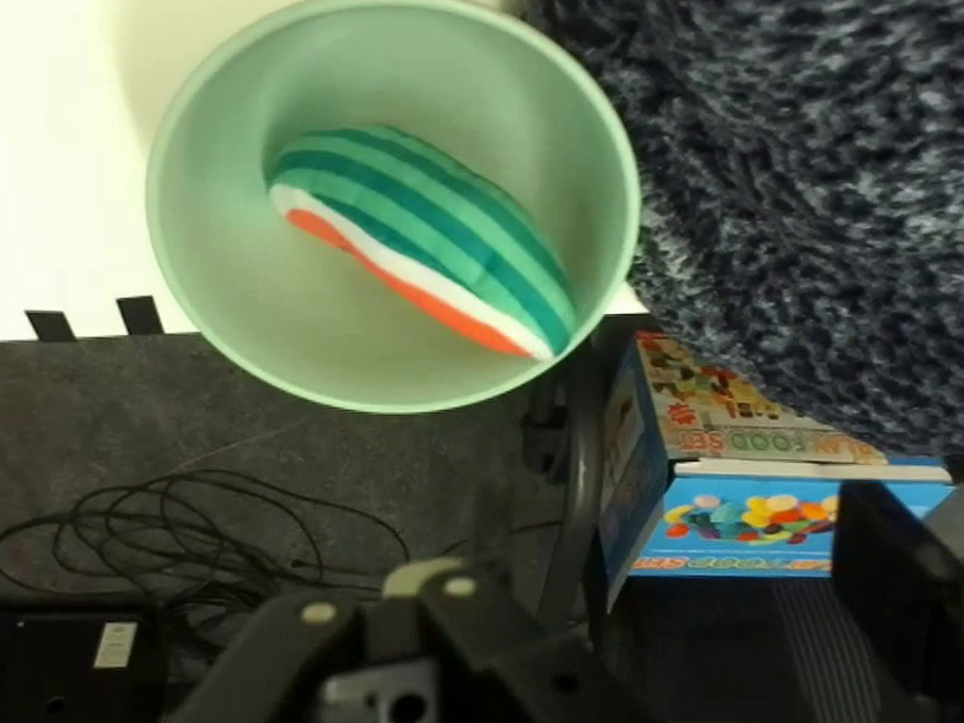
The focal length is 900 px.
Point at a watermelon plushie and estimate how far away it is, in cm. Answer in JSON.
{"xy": [370, 189], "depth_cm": 30.3}
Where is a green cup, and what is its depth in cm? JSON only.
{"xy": [414, 60], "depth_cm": 32.1}
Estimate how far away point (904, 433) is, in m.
0.385
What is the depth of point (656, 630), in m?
0.975
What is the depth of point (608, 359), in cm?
89.0
